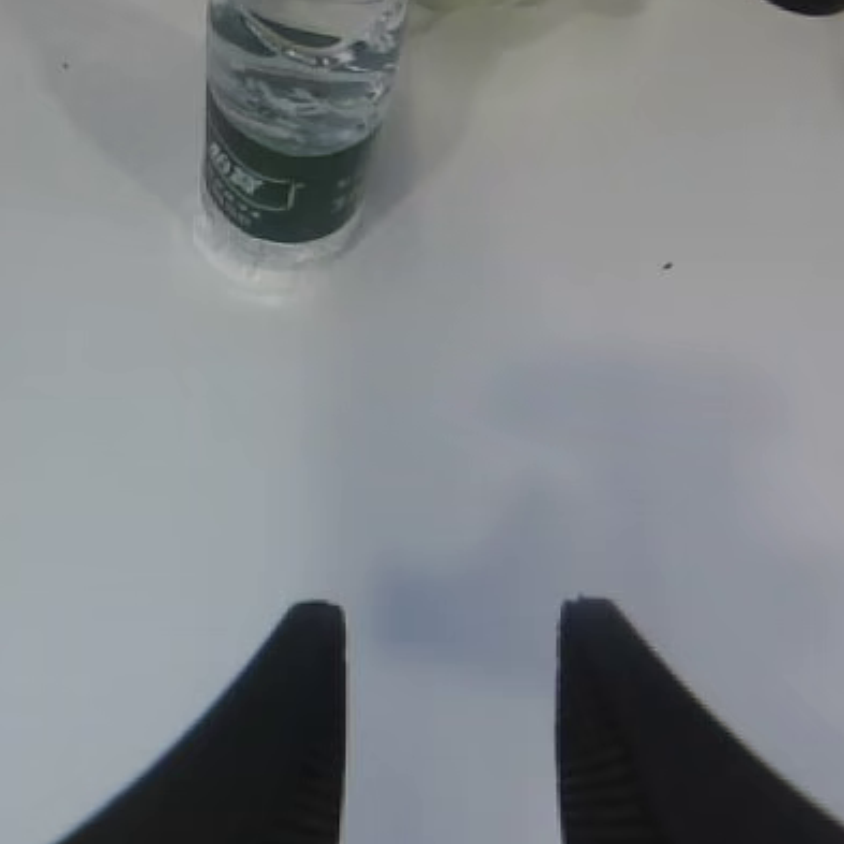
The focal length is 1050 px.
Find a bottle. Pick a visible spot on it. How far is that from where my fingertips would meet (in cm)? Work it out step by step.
Where the fingertips would meet: at (454, 677), depth ≈ 12.0 cm
Bottle: at (308, 3), depth ≈ 28.2 cm
Forward = object depth - fingertip depth = 28.2 - 12.0 = 16.2 cm
Right of the fingertips ≈ -3.6 cm
Down from the fingertips ≈ -13.7 cm
Distance = sqrt(forward^2 + right^2 + down^2) = sqrt(16.2^2 + (-3.6)^2 + (-13.7)^2) = 21.5 cm
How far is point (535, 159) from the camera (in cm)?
44.8
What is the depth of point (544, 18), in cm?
47.8
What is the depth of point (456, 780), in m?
0.35
